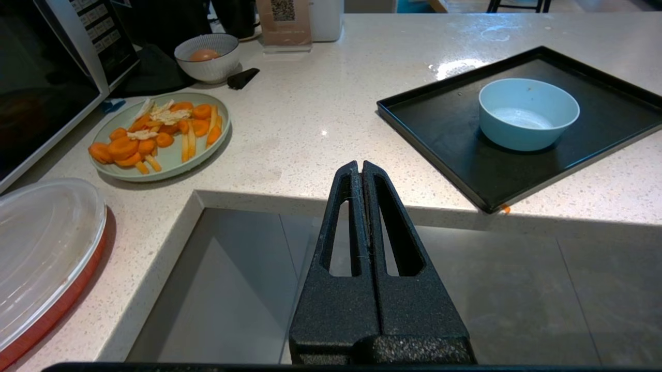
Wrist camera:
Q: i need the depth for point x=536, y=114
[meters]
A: Point x=536, y=114 sits about 0.47 meters away.
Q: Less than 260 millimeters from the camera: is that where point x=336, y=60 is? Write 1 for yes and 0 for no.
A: 0
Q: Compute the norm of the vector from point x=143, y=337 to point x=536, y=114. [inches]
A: 23 inches
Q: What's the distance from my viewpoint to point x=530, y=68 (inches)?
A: Point x=530, y=68 sits about 23 inches away.
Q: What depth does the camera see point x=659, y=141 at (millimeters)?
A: Looks like 448 millimeters.
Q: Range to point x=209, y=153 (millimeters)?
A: It's 445 millimeters away.
